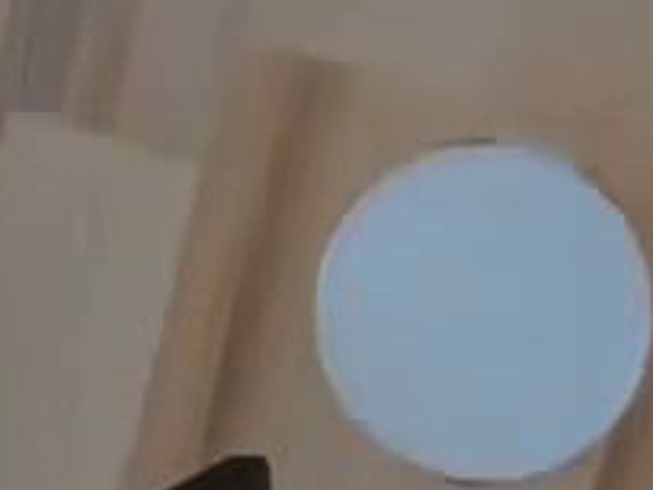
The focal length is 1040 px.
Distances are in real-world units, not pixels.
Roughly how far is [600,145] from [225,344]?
0.084 metres

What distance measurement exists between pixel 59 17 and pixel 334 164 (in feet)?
0.202

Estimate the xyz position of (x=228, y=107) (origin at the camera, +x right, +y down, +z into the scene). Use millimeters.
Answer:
(-18, -27, 212)

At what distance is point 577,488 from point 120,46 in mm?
126

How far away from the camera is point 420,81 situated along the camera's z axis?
20.4 cm

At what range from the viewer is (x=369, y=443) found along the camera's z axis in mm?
209

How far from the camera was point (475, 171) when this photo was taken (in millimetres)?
136

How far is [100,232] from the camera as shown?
0.716 feet

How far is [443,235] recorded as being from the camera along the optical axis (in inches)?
5.39

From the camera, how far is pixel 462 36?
202mm

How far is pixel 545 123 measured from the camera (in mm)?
199

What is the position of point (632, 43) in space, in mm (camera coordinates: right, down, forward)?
(59, -39, 195)

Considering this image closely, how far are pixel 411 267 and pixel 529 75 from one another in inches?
3.01

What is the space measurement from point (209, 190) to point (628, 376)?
10.6 centimetres

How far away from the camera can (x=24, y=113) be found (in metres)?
0.220

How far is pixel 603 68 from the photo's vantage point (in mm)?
197

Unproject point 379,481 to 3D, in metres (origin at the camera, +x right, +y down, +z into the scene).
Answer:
(0.011, 0.048, 0.209)
